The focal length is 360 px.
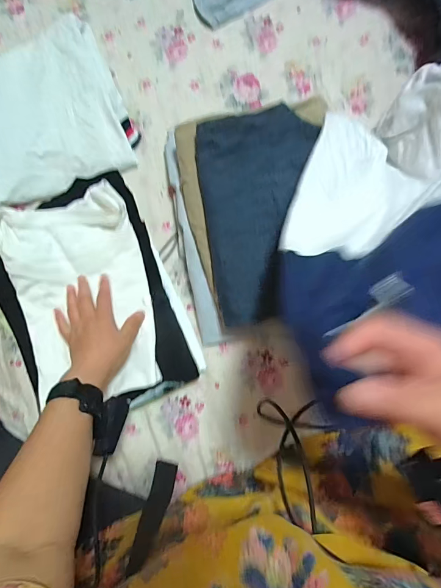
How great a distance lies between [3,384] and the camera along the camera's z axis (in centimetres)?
51.4

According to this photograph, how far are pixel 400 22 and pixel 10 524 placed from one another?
2.733 feet

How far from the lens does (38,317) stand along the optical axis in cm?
50.3

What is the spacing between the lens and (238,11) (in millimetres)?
620

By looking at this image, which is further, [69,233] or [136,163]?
[136,163]

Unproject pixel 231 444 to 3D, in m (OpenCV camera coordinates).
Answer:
(0.015, 0.218, 0.503)

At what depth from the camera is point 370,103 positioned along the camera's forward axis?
0.613 meters

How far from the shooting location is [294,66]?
2.020ft

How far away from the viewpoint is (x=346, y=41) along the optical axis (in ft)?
2.074

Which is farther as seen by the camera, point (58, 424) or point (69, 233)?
point (69, 233)

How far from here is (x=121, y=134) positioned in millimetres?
560

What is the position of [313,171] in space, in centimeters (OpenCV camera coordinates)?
(10.9, -14.3, 45.3)

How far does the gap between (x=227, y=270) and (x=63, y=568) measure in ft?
1.185

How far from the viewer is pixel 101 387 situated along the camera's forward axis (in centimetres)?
41.6

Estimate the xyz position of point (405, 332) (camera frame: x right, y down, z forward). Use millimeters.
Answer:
(113, 25, 229)

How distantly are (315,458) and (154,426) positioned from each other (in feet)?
0.764

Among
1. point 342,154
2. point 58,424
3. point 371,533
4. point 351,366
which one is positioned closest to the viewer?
point 351,366

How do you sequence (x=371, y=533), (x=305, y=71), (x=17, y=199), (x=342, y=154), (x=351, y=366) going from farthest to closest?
(x=305, y=71), (x=17, y=199), (x=342, y=154), (x=371, y=533), (x=351, y=366)

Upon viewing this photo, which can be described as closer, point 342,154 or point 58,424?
point 58,424

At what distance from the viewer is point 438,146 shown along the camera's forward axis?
19.17 inches

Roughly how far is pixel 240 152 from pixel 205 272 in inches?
6.29

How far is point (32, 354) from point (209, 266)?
0.919 feet

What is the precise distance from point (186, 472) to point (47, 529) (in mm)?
244
